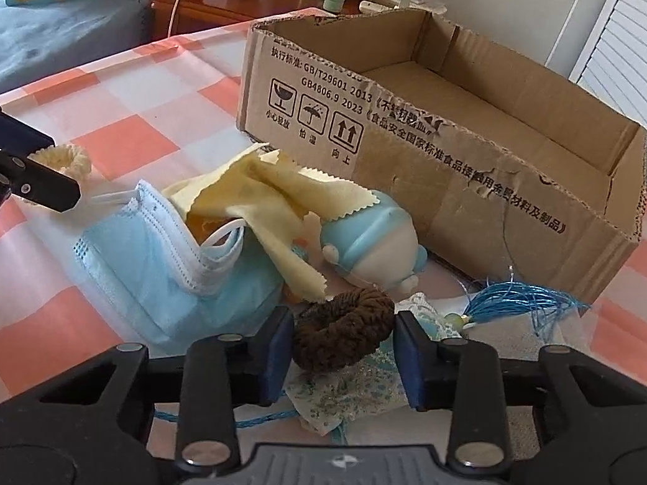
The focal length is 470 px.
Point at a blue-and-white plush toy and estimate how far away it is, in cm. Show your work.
Location: (379, 246)
Endpoints: (341, 274), (414, 227)
Apparent size = sqrt((414 - 341)^2 + (274 - 227)^2) = 87 px
True size ≈ 4.1 cm
Depth = focal length * true size / apparent size = 470 * 4.1 / 87 = 22.1 cm
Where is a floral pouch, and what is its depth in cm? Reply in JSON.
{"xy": [342, 398], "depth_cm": 16.1}
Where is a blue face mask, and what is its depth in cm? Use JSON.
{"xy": [161, 259], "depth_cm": 17.8}
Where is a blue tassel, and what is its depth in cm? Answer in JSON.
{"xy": [516, 299], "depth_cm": 21.4}
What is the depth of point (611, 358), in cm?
23.4
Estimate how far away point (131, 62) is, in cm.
34.8
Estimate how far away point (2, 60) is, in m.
0.469
